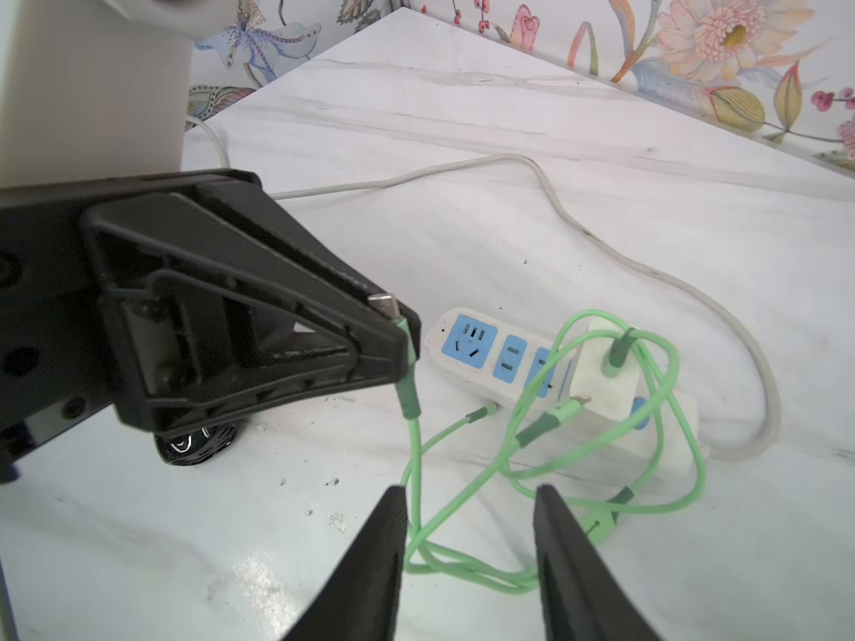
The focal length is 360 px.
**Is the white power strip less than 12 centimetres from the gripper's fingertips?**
No

